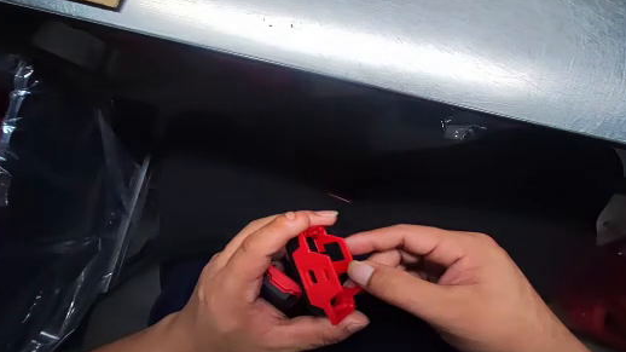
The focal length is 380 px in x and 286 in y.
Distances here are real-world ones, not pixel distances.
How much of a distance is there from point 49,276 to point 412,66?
519 mm

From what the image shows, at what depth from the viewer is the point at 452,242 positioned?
0.221 m

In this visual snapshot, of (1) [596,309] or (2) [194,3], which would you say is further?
(1) [596,309]

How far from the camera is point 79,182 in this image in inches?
17.39

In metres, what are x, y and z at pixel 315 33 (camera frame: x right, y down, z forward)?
(0.001, -0.116, 0.225)

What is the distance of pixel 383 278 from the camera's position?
21.1 centimetres

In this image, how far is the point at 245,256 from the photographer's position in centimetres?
20.8

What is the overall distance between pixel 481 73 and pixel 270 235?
0.576ft

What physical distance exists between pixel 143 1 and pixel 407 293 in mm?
270

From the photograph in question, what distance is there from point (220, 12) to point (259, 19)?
0.083 feet

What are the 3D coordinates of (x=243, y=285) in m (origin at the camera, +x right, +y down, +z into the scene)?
(-0.038, 0.077, 0.210)

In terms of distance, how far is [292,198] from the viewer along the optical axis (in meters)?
0.724

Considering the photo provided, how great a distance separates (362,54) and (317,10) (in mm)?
45

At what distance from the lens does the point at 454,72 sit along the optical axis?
23.0 cm

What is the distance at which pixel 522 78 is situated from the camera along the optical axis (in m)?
0.232

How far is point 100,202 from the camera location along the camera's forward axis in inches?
19.46

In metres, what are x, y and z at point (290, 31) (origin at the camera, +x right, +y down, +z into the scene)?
(-0.014, -0.118, 0.225)

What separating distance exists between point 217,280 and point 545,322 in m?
0.169

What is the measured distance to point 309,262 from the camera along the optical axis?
0.212m

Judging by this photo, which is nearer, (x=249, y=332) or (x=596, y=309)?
(x=249, y=332)
